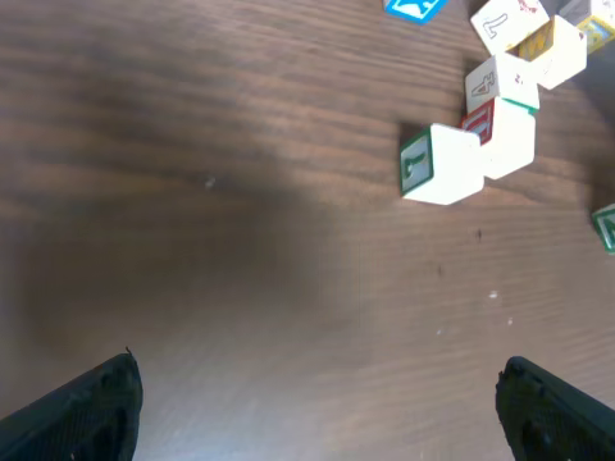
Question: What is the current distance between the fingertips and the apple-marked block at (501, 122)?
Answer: approx. 189 millimetres

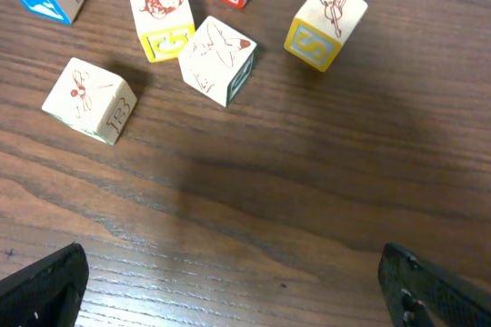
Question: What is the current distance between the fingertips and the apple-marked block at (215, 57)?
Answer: approx. 103 millimetres

